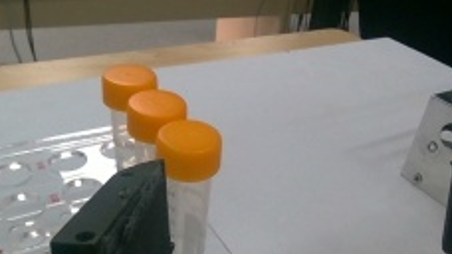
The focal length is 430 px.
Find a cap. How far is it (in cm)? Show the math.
Pixel: (189, 139)
Edge pixels: (157, 150), (221, 150)
Span in pixels = 221 - 157 = 64 px
Physical span ≈ 2.0 cm
Depth = focal length × physical span / span in pixels = 430 × 2.0 / 64 = 13.4 cm
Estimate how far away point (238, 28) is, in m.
2.13
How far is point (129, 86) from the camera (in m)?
0.16
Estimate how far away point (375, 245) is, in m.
0.29
